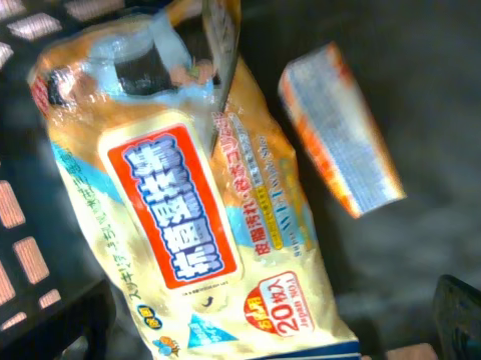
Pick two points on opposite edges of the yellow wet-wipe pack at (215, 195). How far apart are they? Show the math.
Physical size ≈ 12.1 cm
Edge pixels: (88, 242), (296, 167)
Size in the image = √((296 - 88)² + (242 - 167)²) = 221 px
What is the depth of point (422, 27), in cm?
17.9
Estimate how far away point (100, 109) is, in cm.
15.5
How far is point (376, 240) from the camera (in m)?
0.20
